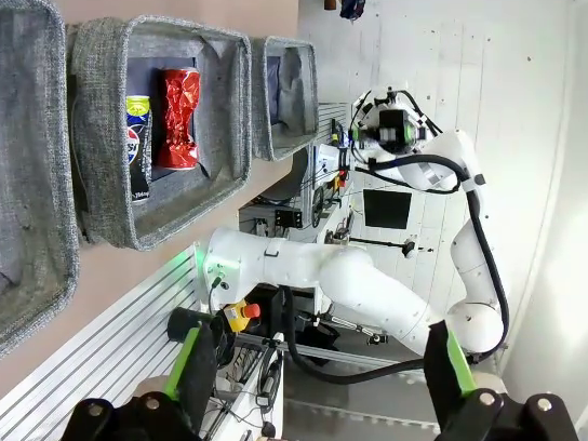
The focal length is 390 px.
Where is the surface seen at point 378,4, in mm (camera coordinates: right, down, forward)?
(733, -1884, 3010)

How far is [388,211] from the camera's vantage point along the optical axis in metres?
2.696

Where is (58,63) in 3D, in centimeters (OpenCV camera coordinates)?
(-15.6, -10.6, 21.4)

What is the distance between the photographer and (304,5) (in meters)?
3.213

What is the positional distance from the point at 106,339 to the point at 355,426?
9.530 ft

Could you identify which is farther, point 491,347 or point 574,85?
point 574,85

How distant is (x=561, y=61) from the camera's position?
8.658 ft

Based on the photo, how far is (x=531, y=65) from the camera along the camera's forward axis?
2760mm

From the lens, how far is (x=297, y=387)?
3452 millimetres

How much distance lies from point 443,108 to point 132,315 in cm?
317.5

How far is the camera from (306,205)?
2004mm

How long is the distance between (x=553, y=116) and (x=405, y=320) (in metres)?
3.101

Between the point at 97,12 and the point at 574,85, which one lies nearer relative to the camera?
the point at 97,12

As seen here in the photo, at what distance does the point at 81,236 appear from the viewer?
1.191 feet

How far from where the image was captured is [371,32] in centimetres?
312.8

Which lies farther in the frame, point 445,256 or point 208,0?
point 445,256

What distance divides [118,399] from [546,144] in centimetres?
360.3

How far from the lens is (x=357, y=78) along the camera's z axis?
3.314m

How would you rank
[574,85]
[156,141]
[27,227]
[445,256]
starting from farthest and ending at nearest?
[445,256] → [574,85] → [156,141] → [27,227]

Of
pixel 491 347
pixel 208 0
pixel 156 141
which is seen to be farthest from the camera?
pixel 491 347

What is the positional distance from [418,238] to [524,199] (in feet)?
3.598

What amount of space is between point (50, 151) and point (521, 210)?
3.752m

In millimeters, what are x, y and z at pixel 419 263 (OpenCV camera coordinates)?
(1247, 418, 3732)
